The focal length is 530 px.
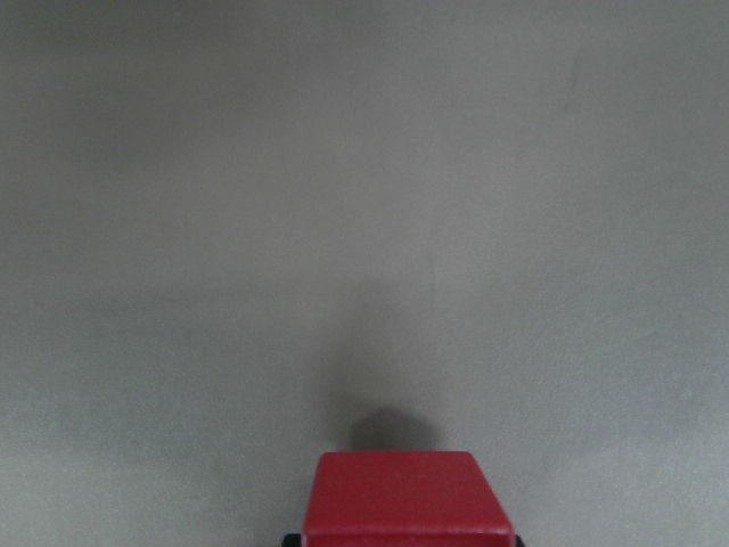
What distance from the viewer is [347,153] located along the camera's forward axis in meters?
0.185

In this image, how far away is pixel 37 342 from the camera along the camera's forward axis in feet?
0.609

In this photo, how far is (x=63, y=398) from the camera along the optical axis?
0.186 m

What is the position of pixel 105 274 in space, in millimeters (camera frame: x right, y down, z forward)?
(-91, -1, 185)

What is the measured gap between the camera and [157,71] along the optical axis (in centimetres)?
18.5

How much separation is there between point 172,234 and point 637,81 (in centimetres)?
17.1

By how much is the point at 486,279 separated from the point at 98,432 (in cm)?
14.7

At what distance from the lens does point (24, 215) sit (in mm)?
185

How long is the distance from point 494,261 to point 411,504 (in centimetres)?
8.8

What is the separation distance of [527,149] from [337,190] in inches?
2.68

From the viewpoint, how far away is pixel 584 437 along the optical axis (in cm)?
18.7

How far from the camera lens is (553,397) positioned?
0.612ft

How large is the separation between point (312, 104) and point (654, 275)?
0.134m

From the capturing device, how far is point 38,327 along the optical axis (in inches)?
7.31

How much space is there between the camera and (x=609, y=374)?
18.6 cm

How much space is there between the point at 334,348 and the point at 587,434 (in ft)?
0.309

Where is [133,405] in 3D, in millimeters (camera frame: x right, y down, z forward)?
(-81, 45, 186)

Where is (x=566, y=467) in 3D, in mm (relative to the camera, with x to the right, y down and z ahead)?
(71, 67, 187)
